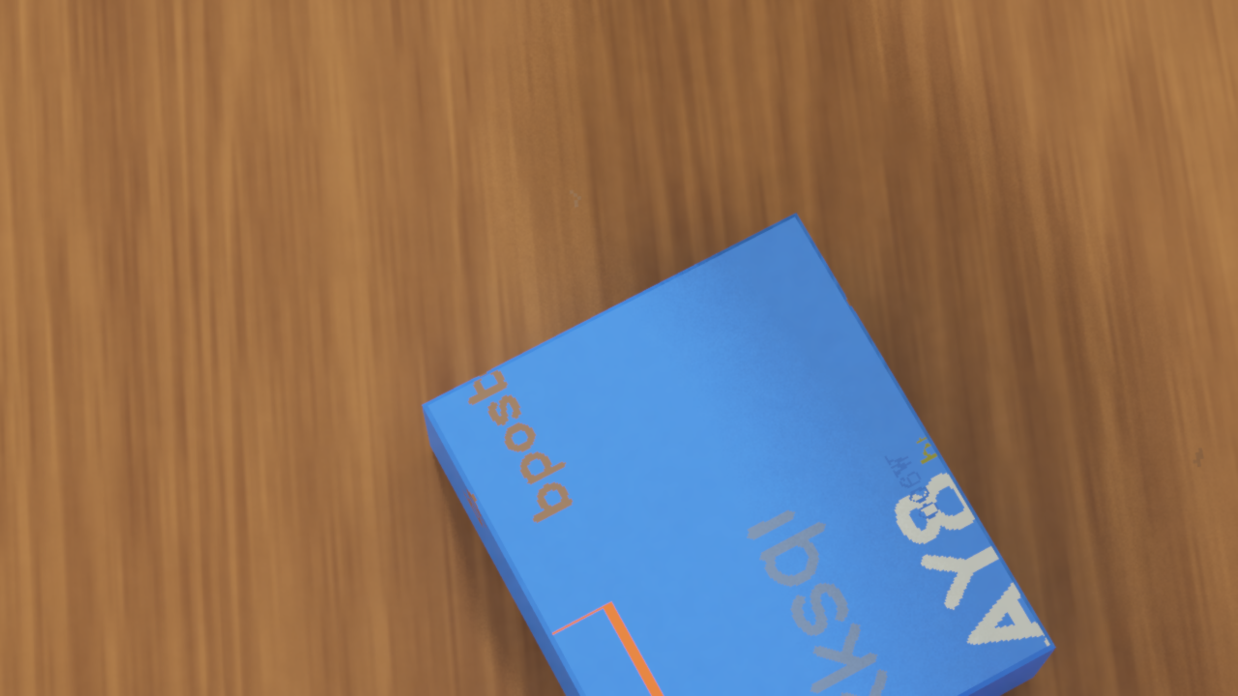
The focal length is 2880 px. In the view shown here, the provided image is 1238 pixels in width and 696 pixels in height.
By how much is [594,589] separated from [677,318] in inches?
1.96

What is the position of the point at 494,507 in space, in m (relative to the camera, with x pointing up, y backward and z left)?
(-0.027, -0.486, 0.021)

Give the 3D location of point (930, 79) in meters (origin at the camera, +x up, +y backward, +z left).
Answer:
(0.050, -0.540, -0.059)

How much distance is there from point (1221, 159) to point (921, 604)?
11.3 centimetres

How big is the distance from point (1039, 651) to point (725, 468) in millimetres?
61

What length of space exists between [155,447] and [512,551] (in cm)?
7.6

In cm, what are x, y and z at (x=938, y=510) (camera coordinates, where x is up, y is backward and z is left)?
(-2.8, -48.6, -5.4)

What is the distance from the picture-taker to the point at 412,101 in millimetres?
538

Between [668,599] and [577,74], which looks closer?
[668,599]

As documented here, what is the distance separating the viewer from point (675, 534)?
48.5 cm

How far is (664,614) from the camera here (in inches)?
18.93

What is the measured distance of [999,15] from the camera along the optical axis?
54.4cm

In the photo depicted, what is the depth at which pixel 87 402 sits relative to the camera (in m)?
0.52

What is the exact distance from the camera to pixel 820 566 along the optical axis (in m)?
0.48

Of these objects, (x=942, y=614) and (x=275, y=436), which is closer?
(x=942, y=614)

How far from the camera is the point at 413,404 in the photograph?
20.49 inches

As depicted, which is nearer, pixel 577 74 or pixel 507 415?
pixel 507 415

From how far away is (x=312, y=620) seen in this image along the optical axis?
0.51m

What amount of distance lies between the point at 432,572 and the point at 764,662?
6.7 centimetres

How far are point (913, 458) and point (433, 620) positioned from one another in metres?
0.09

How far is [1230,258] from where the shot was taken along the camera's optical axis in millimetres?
530
